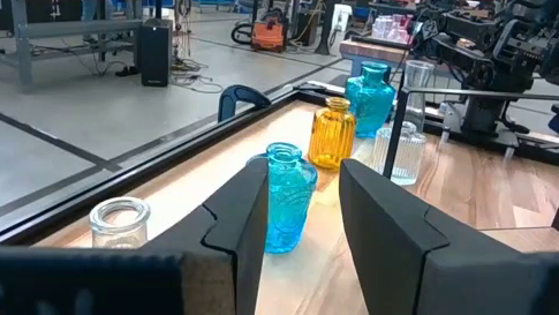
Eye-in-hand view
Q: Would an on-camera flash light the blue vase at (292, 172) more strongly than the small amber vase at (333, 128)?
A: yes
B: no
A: A: yes
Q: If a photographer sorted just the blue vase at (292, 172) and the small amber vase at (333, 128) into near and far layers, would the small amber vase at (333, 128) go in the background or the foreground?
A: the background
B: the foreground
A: A: the background
